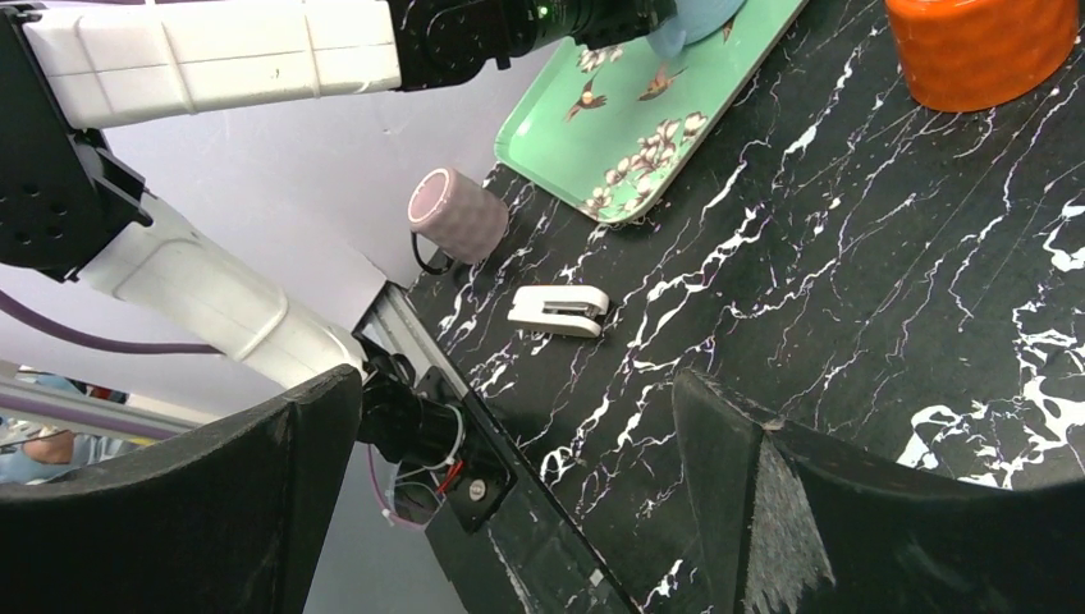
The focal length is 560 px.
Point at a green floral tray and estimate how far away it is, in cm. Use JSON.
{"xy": [616, 114], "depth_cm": 59.1}
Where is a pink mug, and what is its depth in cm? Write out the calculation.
Position in the image: (457, 214)
Endpoints: (410, 201), (490, 252)
Span in the image = sqrt((490 - 410)^2 + (252 - 201)^2) = 95 px
Real span: about 10.8 cm
Distance from the camera = focal length * real span / span in the image = 560 * 10.8 / 95 = 63.7 cm
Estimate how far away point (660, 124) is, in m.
0.537
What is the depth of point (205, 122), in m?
0.588
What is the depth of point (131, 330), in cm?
64.3
